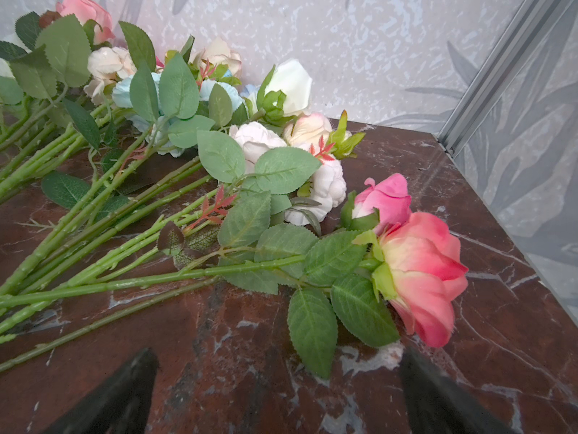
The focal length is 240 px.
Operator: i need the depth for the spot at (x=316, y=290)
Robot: 0.171 meters
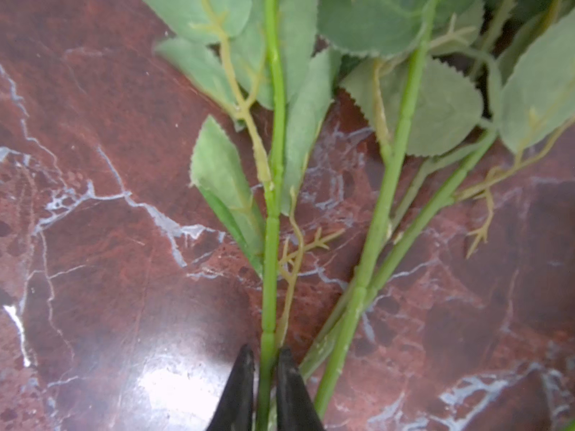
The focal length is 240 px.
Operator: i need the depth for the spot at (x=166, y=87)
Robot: 0.099 meters
